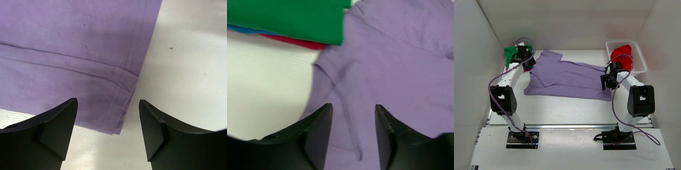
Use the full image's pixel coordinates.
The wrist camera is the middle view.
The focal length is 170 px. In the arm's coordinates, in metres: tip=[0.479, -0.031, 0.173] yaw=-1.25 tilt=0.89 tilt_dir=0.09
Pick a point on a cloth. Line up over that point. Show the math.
Cloth: pixel (408, 62)
Going straight down, the gripper lands at: (333, 96)
Gap right in the image ≈ 0.153 m
Gap up in the image ≈ 0.066 m
Image right, in the arm's axes = (cos(yaw), sin(yaw)) = (cos(-1.25), sin(-1.25)) = (0.315, -0.949)
Image up, in the arm's axes = (-sin(yaw), cos(yaw)) = (0.949, 0.315)
Move = gap right × image right + gap up × image up = 0.153 × (0.315, -0.949) + 0.066 × (0.949, 0.315) = (0.111, -0.124) m
Goal = tip + move = (0.479, -0.031) + (0.111, -0.124) = (0.590, -0.155) m
Length of the move = √(0.111² + (-0.124)²) = 0.166 m
Already lined up (within 0.02 m)? 0.166 ≥ 0.02, so no
